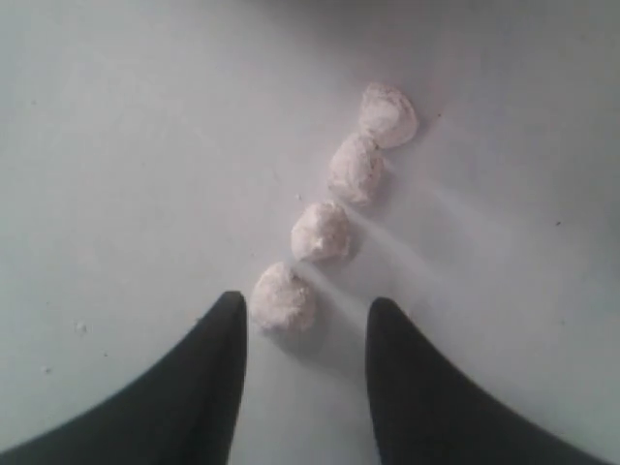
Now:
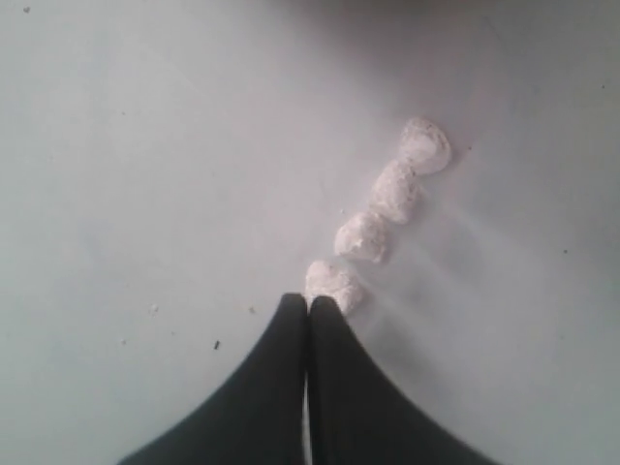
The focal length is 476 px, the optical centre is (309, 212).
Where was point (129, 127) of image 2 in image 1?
[39, 115]
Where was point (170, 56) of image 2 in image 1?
[84, 30]
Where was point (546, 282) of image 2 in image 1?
[538, 262]
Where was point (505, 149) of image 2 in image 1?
[479, 112]
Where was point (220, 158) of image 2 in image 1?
[149, 144]
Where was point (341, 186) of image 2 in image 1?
[293, 168]
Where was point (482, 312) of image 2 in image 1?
[467, 302]
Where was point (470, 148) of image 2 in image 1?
[439, 114]
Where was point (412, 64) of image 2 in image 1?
[366, 21]
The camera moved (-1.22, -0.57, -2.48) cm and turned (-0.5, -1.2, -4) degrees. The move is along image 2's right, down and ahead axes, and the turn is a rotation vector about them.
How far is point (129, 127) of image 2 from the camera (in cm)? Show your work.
Match in image 1: (39, 115)
Lens distortion: small
With the camera's turn undone = (39, 115) rotated by (0.5, 1.2, 4) degrees = (59, 94)
Disparity in x = 59 − 129 = -70 px
Pixels from centre = 59 − 309 = -250 px
Depth = (focal length × move right − pixels from centre × move ahead) ÷ disparity = (476 × (-1.22) − (-250) × (-2.48)) ÷ (-70) = (-580.72 − 620) ÷ (-70) = -1200.72 ÷ (-70) = 17.2 cm
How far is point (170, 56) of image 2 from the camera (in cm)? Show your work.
Match in image 1: (84, 30)
Lens distortion: small
With the camera's turn undone = (84, 30) rotated by (0.5, 1.2, 4) degrees = (109, 12)
Disparity in x = 109 − 170 = -61 px
Pixels from centre = 109 − 309 = -200 px
Depth = (focal length × move right − pixels from centre × move ahead) ÷ disparity = (476 × (-1.22) − (-200) × (-2.48)) ÷ (-61) = (-580.72 − 496) ÷ (-61) = -1076.72 ÷ (-61) = 17.7 cm
